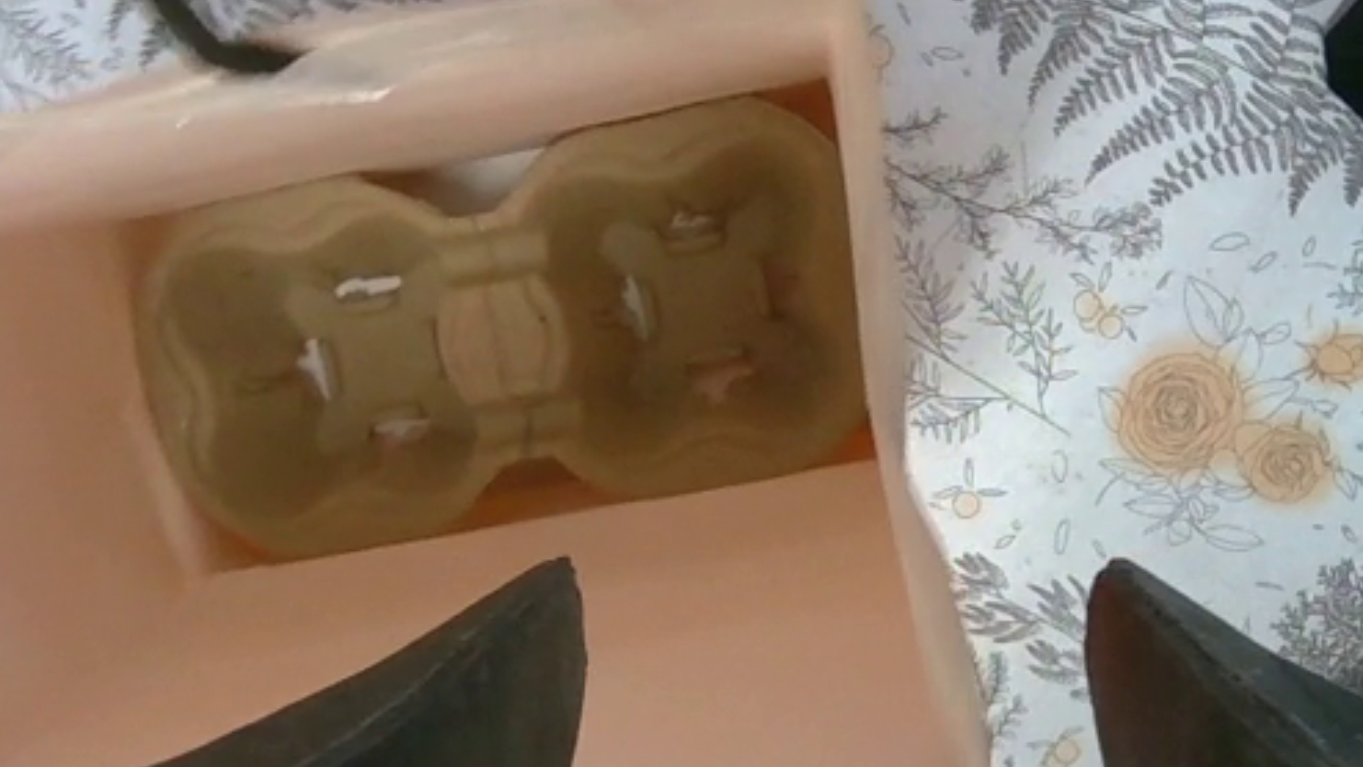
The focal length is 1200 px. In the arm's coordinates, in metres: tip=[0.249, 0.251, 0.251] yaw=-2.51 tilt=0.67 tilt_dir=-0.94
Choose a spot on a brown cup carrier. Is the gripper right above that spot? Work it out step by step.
Brown cup carrier: at (500, 329)
Where the gripper would land: (839, 355)
Gap right in the image ≈ -0.100 m
Gap up in the image ≈ 0.007 m
Image right, in the arm's axes = (cos(yaw), sin(yaw)) = (cos(-2.51), sin(-2.51)) = (-0.807, -0.590)
Image up, in the arm's axes = (-sin(yaw), cos(yaw)) = (0.590, -0.807)
Move = gap right × image right + gap up × image up = -0.100 × (-0.807, -0.590) + 0.007 × (0.590, -0.807) = (0.085, 0.053) m
Target = tip + move = (0.249, 0.251) + (0.085, 0.053) = (0.334, 0.304) m
Length of the move = √(0.085² + 0.053²) = 0.100 m
Lined up (within 0.02 m)? 0.100 ≥ 0.02, so no
